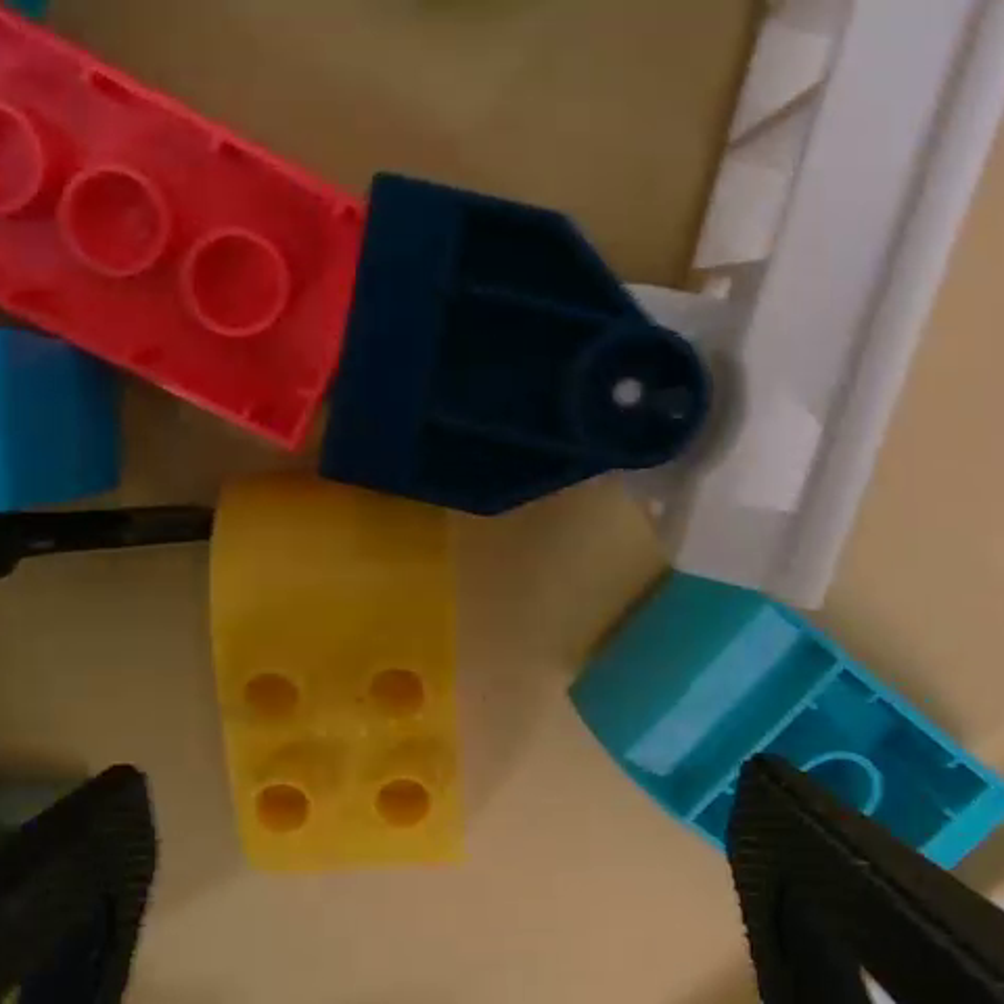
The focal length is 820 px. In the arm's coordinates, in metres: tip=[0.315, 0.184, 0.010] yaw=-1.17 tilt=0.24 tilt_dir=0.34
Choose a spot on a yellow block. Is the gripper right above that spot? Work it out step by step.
Yellow block: pixel (341, 689)
Where the gripper would land: (442, 740)
Offset right in the image ≈ -0.014 m
Offset up in the image ≈ 0.009 m
Image right, in the arm's axes = (cos(yaw), sin(yaw)) = (cos(-1.17), sin(-1.17)) = (0.390, -0.921)
Image up, in the arm's axes = (-sin(yaw), cos(yaw)) = (0.921, 0.390)
Move = offset right × image right + offset up × image up = -0.014 × (0.390, -0.921) + 0.009 × (0.921, 0.390) = (0.003, 0.016) m
Goal = tip + move = (0.315, 0.184) + (0.003, 0.016) = (0.318, 0.200) m
Distance to move = √(0.003² + 0.016²) = 0.016 m
Lined up (within 0.02 m)? 0.016 < 0.02, so yes
